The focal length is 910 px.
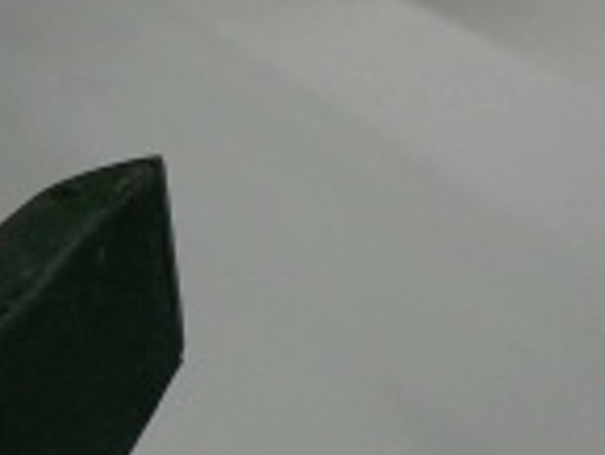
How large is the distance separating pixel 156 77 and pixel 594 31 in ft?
0.424

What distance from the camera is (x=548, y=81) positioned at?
24.6 cm

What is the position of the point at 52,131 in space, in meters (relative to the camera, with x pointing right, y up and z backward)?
(-0.065, 0.026, -0.258)

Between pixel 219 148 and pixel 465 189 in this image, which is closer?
pixel 465 189

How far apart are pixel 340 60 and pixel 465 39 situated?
3.8 centimetres

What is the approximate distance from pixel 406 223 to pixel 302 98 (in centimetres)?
5.8

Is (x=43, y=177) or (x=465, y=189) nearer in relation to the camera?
(x=465, y=189)

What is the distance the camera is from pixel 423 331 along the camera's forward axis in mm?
193

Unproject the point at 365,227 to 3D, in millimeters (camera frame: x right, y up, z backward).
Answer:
(15, 0, -217)

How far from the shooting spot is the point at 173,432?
18.6 centimetres

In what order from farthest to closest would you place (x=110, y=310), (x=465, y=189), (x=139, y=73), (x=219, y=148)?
(x=139, y=73)
(x=219, y=148)
(x=465, y=189)
(x=110, y=310)

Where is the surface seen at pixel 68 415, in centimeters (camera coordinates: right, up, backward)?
(-1.8, -1.5, -8.1)

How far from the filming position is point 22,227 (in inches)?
3.37

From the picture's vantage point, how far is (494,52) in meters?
0.259

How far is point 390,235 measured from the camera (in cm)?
21.4

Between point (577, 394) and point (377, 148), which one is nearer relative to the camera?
point (577, 394)

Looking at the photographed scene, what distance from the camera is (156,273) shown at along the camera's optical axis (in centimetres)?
9.6

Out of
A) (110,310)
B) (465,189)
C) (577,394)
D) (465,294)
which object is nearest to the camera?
(110,310)

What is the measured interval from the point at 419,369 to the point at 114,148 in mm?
107

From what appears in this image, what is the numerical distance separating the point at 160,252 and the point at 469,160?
0.144 metres

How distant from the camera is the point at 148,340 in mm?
94

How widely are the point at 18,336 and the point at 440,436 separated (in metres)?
0.116

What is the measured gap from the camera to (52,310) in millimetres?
78
